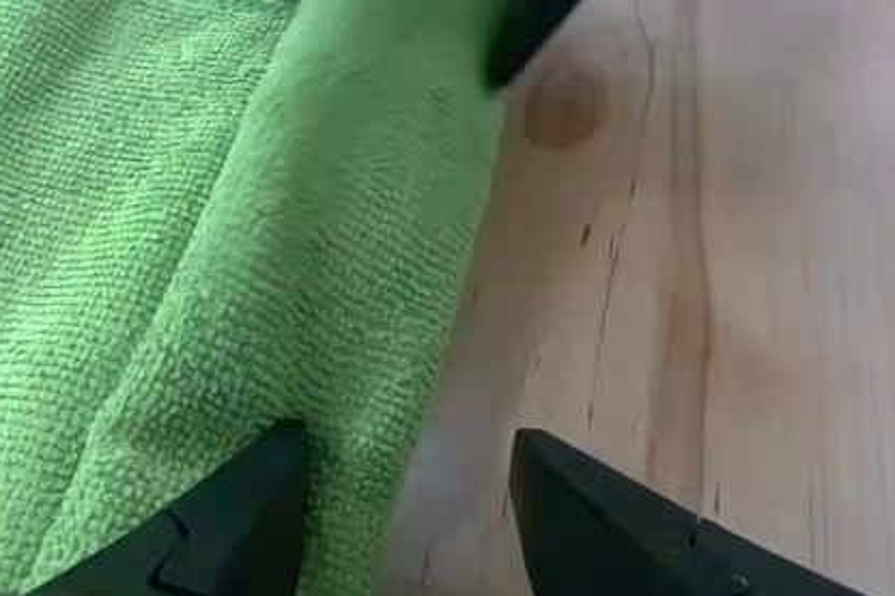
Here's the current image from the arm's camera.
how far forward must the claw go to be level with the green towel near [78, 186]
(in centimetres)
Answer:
4.7
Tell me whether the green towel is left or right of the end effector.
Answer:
left
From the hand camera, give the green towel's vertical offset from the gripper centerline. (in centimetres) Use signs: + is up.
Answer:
3.7
